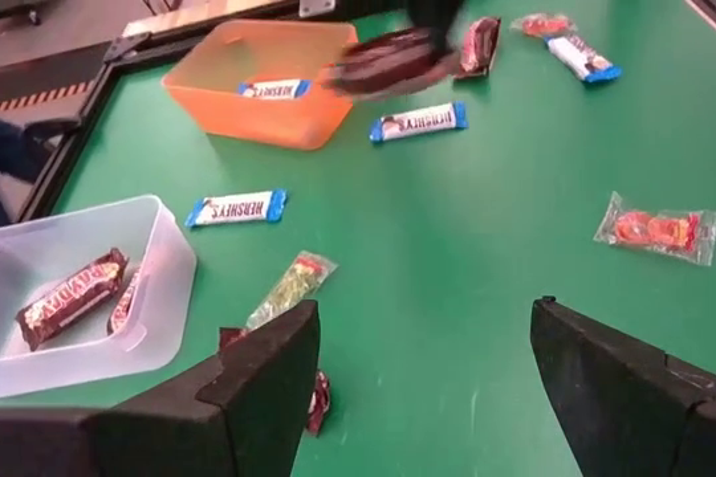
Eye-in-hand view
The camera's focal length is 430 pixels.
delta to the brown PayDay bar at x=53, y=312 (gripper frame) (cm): left by 28.2; down by 11.5; forward by 20.7
